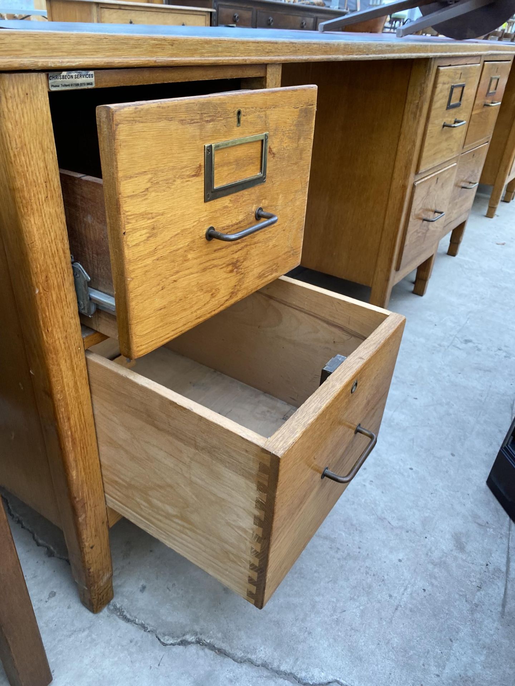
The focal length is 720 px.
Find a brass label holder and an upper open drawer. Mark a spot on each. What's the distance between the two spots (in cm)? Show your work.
Brass label holder: pixel (233, 184), depth ≈ 95.9 cm
Upper open drawer: pixel (191, 205), depth ≈ 89.9 cm
Gap across the image ≈ 6.4 cm
Depth gap = 95.9 − 89.9 = 6.0 cm
Straight-line distance = √(gap across the image² + depth gap²) = √(6.4² + 6.0²) = 8.8 cm
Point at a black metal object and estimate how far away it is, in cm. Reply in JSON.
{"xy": [244, 231], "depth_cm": 97.4}
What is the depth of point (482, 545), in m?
1.356
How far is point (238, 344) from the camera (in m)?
1.378
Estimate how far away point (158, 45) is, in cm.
85.0
